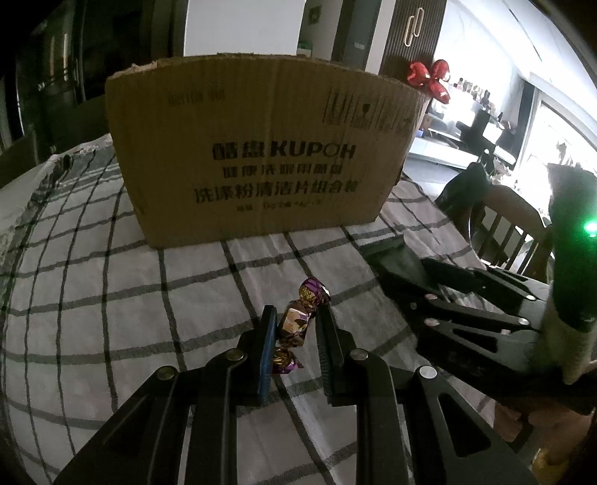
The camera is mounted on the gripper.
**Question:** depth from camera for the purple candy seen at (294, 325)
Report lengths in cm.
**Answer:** 10.4 cm or so.

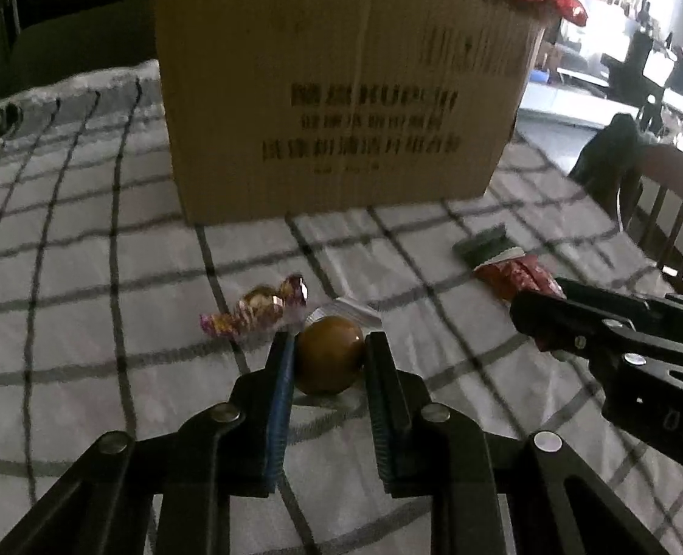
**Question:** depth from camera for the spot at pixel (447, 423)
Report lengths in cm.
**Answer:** 7.7 cm or so.

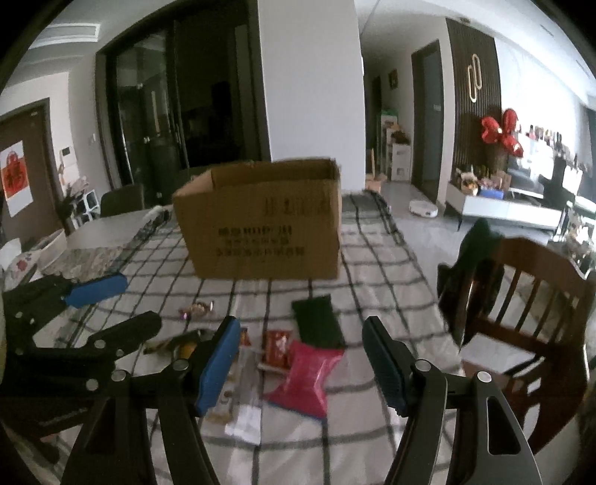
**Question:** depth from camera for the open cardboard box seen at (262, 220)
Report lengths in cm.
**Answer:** 28.3 cm or so.

